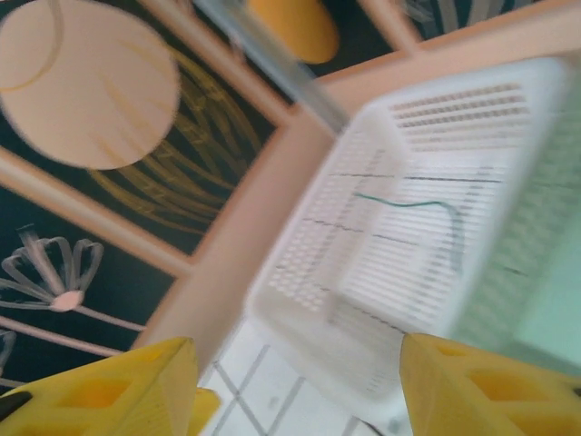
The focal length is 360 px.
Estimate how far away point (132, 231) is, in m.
0.61
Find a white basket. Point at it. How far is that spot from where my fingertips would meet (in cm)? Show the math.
Where the fingertips would meet: at (298, 354), depth ≈ 9.3 cm
White basket: at (358, 272), depth ≈ 48.5 cm
Ahead = object depth - fingertip depth = 48.5 - 9.3 = 39.2 cm
Right of the fingertips ≈ 9.0 cm
Down from the fingertips ≈ 3.5 cm
Total distance = √(ahead² + right² + down²) = √(39.2² + 9.0² + 3.5²) = 40.4 cm
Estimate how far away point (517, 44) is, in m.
0.40
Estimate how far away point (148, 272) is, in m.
0.63
